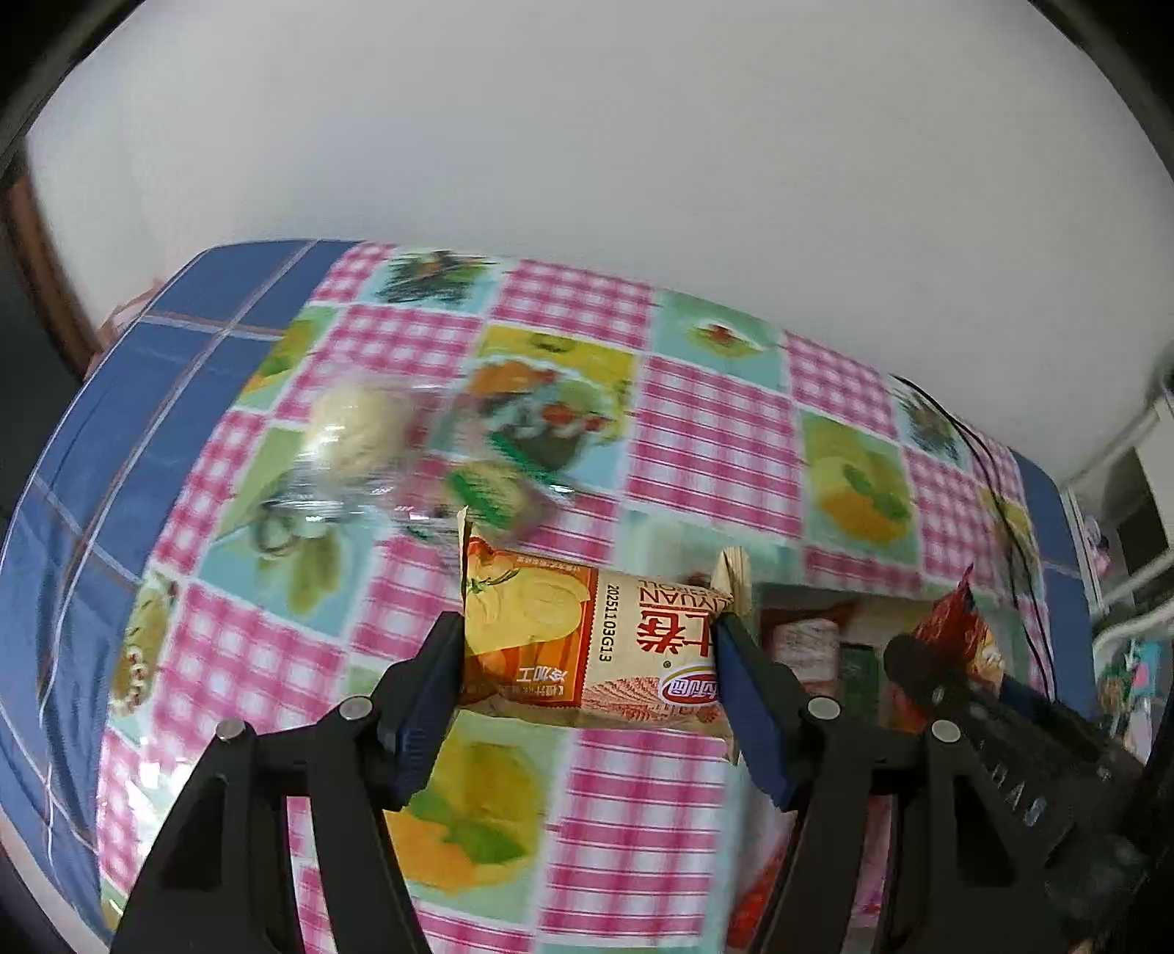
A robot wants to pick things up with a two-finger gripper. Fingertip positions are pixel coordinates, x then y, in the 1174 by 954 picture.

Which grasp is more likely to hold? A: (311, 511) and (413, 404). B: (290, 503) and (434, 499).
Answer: A

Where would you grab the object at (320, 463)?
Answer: [[292, 491], [423, 417]]

